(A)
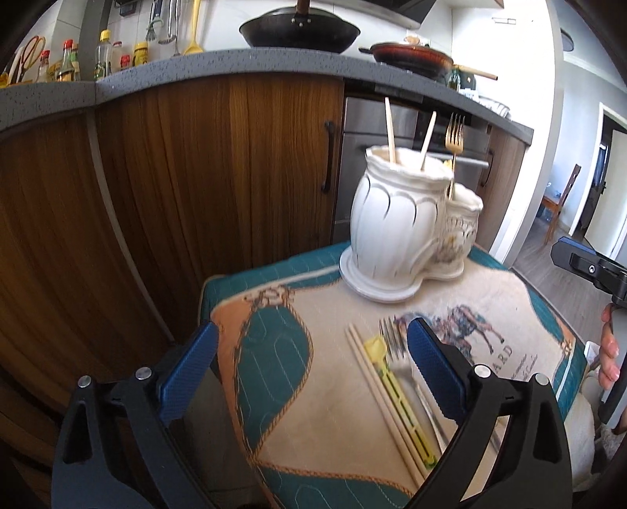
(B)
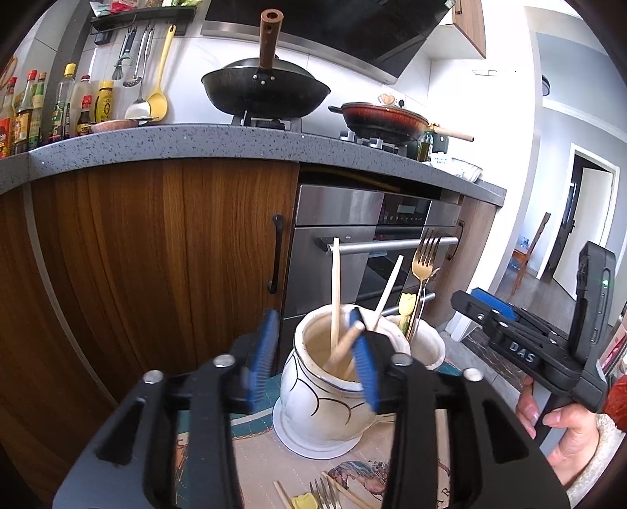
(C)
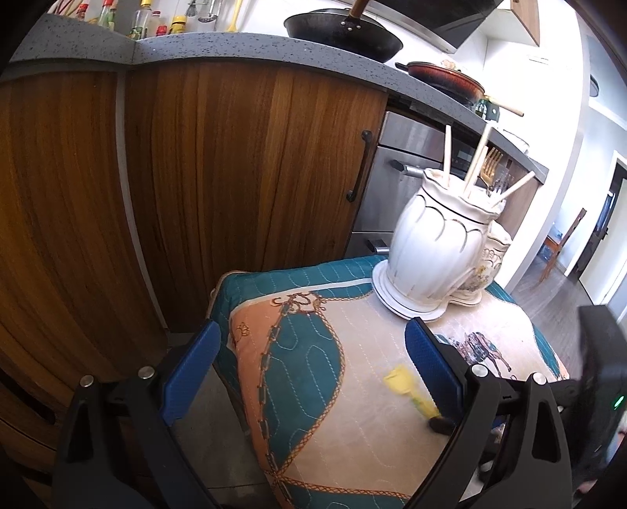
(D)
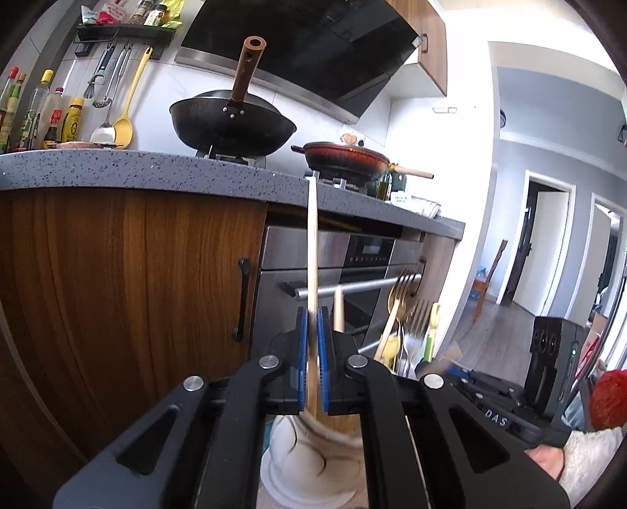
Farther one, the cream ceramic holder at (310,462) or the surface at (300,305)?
The surface at (300,305)

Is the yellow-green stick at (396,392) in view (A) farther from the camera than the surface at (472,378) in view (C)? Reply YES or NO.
YES

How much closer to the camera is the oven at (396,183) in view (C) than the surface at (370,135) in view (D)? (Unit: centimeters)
72.2 cm

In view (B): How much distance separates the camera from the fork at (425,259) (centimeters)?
Roughly 25.3 cm

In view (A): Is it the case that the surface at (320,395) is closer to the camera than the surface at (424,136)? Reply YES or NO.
YES

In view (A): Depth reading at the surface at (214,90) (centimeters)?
Roughly 30.3 cm

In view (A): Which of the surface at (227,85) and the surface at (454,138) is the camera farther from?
The surface at (227,85)

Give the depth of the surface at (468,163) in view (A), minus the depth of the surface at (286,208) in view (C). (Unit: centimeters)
9.9 cm

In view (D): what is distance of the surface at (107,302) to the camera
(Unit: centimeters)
Roughly 24.1 cm

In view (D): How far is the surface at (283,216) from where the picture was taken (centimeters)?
Roughly 41.4 cm

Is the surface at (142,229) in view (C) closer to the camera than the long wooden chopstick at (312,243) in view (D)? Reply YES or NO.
NO

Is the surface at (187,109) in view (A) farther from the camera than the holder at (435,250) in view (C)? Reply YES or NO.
YES

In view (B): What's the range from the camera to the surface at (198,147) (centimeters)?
Roughly 26.3 cm

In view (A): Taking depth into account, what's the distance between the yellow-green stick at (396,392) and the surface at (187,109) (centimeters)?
Roughly 46.9 cm

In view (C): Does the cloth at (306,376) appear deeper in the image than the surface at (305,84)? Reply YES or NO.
NO

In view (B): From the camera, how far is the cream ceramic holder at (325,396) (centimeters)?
Roughly 13.8 cm

